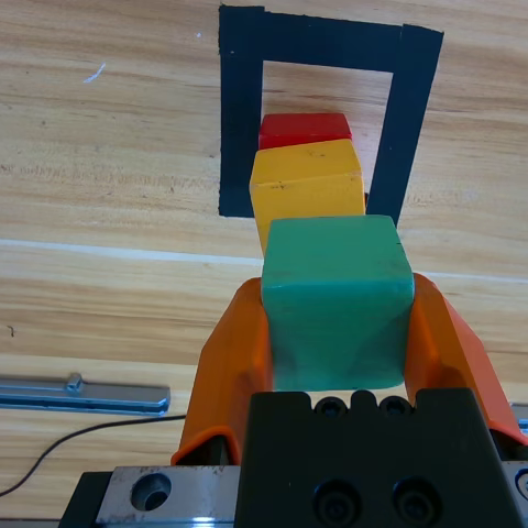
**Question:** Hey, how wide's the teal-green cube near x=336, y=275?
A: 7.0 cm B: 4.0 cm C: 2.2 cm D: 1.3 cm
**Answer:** B

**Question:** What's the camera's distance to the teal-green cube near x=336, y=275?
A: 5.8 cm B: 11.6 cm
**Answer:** B

